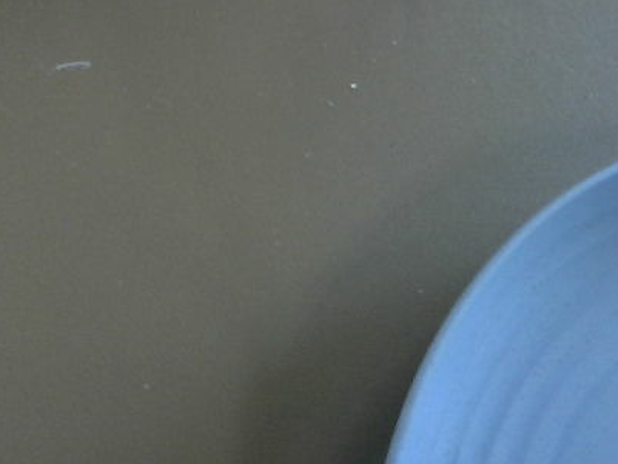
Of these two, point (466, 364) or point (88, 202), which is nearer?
point (466, 364)

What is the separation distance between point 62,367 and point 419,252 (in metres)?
0.094

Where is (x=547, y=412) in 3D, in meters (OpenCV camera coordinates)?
(0.060, 0.046, 0.181)

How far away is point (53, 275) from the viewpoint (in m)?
0.181

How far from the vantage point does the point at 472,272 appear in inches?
7.61

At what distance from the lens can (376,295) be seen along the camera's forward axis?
0.189 m

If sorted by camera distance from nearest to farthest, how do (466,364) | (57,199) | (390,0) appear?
(466,364), (57,199), (390,0)

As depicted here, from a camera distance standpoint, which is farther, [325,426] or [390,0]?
[390,0]

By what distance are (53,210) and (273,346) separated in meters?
0.065

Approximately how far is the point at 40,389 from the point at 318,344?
0.218ft

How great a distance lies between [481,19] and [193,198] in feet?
0.335

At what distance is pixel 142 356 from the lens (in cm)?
17.9

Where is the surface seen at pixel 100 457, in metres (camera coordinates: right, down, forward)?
(-0.048, 0.052, 0.173)

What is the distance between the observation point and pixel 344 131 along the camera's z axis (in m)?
0.198

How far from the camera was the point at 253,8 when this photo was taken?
0.204 m

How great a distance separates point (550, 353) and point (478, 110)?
71 mm

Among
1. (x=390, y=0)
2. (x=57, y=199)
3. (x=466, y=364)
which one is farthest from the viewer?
(x=390, y=0)

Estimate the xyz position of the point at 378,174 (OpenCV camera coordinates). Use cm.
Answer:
(1.9, -1.6, 19.7)

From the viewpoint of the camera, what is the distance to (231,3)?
204 mm

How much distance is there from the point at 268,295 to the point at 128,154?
52mm

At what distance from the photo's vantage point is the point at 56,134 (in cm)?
18.9

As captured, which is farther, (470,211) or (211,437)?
(470,211)

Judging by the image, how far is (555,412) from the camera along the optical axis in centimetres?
18.2
